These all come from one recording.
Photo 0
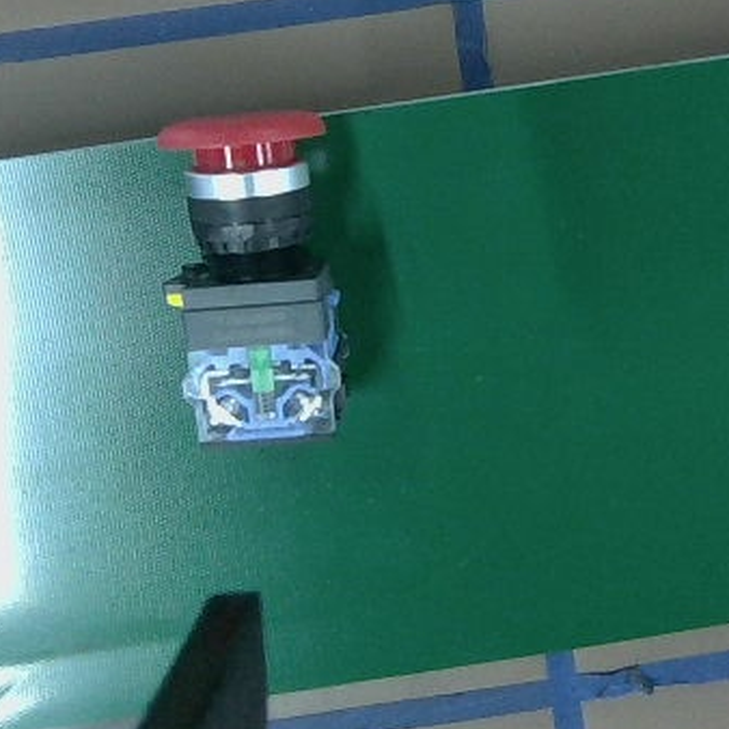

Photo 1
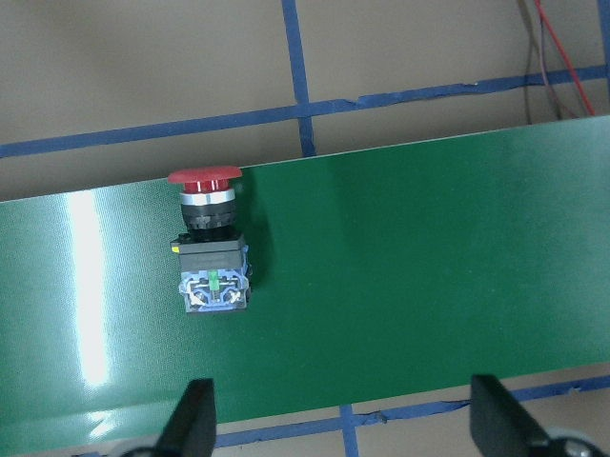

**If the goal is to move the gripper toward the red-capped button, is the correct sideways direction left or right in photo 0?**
Left

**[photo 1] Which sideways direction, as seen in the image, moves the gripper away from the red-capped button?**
Right

